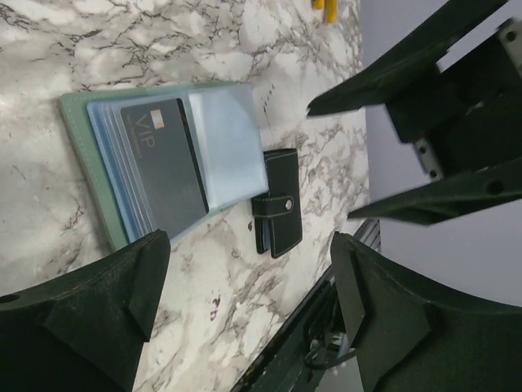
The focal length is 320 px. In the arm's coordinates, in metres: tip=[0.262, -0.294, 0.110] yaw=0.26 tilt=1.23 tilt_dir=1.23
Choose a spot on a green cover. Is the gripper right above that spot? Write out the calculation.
Green cover: at (73, 102)
Spot straight below the gripper: (138, 232)
Offset right in the picture ≈ -0.035 m
Offset up in the picture ≈ 0.070 m
Picture right, in the arm's axes = (cos(yaw), sin(yaw)) = (cos(0.26), sin(0.26)) = (0.966, 0.257)
Picture up, in the arm's axes = (-sin(yaw), cos(yaw)) = (-0.257, 0.966)
Move = offset right · picture right + offset up · picture up = -0.035 · (0.966, 0.257) + 0.070 · (-0.257, 0.966) = (-0.052, 0.059) m
Goal = tip + move = (0.262, -0.294) + (-0.052, 0.059) = (0.210, -0.235) m
Length of the move = √((-0.052)² + 0.059²) = 0.079 m
Lined up (within 0.02 m)? 0.079 ≥ 0.02, so no
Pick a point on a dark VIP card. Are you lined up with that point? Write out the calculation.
Dark VIP card: at (157, 126)
Spot straight below the gripper: (138, 232)
Offset right in the picture ≈ 0.009 m
Offset up in the picture ≈ 0.065 m
Picture right, in the arm's axes = (cos(yaw), sin(yaw)) = (cos(0.26), sin(0.26)) = (0.966, 0.257)
Picture up, in the arm's axes = (-sin(yaw), cos(yaw)) = (-0.257, 0.966)
Move = offset right · picture right + offset up · picture up = 0.009 · (0.966, 0.257) + 0.065 · (-0.257, 0.966) = (-0.008, 0.065) m
Goal = tip + move = (0.262, -0.294) + (-0.008, 0.065) = (0.254, -0.229) m
Length of the move = √((-0.008)² + 0.065²) = 0.065 m
Lined up (within 0.02 m)? 0.065 ≥ 0.02, so no
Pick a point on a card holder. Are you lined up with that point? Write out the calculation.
Card holder: at (276, 208)
Spot straight below the gripper: (138, 232)
Offset right in the picture ≈ 0.149 m
Offset up in the picture ≈ 0.013 m
Picture right, in the arm's axes = (cos(yaw), sin(yaw)) = (cos(0.26), sin(0.26)) = (0.966, 0.257)
Picture up, in the arm's axes = (-sin(yaw), cos(yaw)) = (-0.257, 0.966)
Move = offset right · picture right + offset up · picture up = 0.149 · (0.966, 0.257) + 0.013 · (-0.257, 0.966) = (0.141, 0.051) m
Goal = tip + move = (0.262, -0.294) + (0.141, 0.051) = (0.403, -0.243) m
Length of the move = √(0.141² + 0.051²) = 0.150 m
Lined up (within 0.02 m)? 0.150 ≥ 0.02, so no
